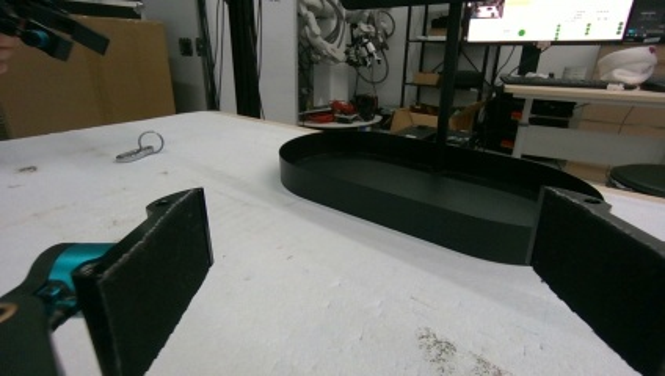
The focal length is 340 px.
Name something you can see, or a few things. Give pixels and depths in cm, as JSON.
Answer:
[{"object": "clip", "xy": [138, 149], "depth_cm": 44.9}]

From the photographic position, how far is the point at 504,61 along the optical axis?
9.364ft

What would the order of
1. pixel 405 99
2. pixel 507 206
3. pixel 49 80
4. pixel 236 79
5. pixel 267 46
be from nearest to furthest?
pixel 507 206, pixel 236 79, pixel 49 80, pixel 267 46, pixel 405 99

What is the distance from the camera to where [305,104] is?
3357 mm

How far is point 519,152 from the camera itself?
1.745 m

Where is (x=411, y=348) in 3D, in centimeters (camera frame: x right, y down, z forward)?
(3.8, 7.7, 16.3)

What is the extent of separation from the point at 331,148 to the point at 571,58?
2815 millimetres

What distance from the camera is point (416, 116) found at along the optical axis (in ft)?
9.295

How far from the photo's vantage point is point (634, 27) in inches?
52.75

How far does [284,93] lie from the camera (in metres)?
2.876

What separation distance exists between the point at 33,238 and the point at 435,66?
141.27 inches

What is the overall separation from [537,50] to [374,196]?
1.731m

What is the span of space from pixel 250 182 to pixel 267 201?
2.12 inches

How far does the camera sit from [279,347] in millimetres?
163

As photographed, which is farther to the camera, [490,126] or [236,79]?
[490,126]

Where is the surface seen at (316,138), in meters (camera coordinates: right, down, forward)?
(-0.020, -0.061, 0.425)

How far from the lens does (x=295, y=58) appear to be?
9.407 ft

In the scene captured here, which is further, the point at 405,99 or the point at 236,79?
the point at 405,99
